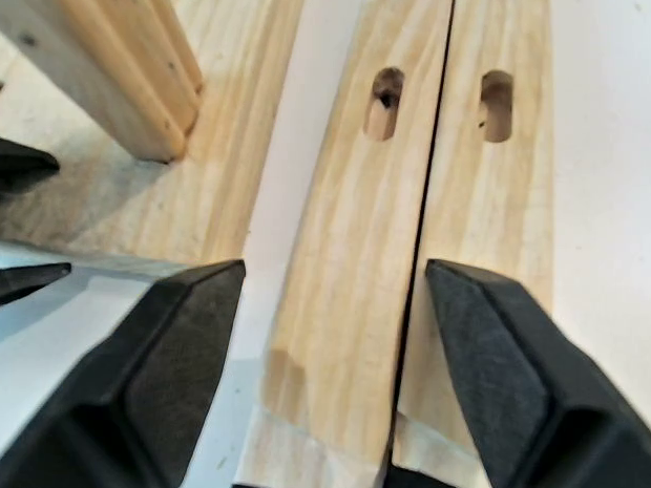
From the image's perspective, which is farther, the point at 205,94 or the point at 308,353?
the point at 205,94

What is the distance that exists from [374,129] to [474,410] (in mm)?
94

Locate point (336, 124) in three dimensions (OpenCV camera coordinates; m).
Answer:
(0.004, -0.044, 0.119)

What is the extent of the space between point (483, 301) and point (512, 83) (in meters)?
0.093

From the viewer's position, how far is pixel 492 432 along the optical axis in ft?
0.200

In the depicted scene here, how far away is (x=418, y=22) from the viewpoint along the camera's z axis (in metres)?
0.125

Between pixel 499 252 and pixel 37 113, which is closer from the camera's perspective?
pixel 499 252

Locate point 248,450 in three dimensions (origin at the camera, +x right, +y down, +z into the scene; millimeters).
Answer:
(-22, 59, 88)

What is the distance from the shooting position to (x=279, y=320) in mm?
96

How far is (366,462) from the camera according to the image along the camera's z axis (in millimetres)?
82

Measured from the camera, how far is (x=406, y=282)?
0.318 ft

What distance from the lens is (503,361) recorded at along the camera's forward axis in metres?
0.059

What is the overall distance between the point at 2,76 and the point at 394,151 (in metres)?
0.167

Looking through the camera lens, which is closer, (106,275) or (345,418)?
(345,418)

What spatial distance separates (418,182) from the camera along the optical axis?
0.106 metres

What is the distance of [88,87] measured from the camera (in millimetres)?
84

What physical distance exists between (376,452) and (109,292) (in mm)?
108

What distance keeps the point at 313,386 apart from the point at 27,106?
156 millimetres

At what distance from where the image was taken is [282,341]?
93 mm

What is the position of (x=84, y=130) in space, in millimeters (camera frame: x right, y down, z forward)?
(-92, -43, 123)

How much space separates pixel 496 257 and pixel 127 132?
12.1cm
